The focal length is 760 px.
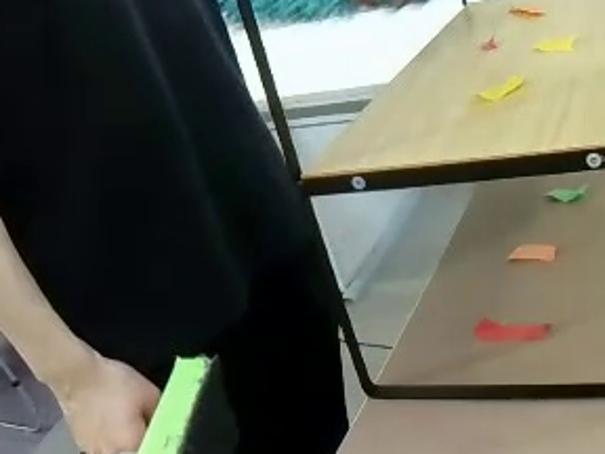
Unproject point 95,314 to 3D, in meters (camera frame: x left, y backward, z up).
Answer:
(0.169, -0.608, -0.073)

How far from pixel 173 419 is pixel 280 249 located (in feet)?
2.064

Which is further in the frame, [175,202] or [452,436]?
[175,202]

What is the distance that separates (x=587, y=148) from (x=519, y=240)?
266 mm

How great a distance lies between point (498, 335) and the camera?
19.73 inches

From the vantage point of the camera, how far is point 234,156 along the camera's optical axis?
714 mm

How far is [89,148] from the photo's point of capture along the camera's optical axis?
1.883 ft

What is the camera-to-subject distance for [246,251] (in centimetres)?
72.1

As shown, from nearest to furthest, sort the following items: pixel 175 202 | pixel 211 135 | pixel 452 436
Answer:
pixel 452 436 < pixel 175 202 < pixel 211 135

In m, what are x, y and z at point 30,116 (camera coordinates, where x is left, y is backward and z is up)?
(0.207, -0.549, 0.079)

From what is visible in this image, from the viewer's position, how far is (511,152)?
1.214ft

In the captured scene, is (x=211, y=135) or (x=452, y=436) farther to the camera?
(x=211, y=135)

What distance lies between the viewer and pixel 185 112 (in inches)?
26.02

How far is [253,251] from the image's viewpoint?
0.730 metres

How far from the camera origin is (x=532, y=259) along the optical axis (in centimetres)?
57.3

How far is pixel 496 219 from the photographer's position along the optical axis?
0.649 m

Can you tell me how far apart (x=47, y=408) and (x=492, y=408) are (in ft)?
6.725

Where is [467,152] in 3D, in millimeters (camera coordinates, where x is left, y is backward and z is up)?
(-85, -386, 38)

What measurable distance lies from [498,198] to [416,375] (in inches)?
9.70

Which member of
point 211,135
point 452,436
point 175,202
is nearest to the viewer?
point 452,436

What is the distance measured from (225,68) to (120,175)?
0.178 meters

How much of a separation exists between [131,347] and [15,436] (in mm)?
1759
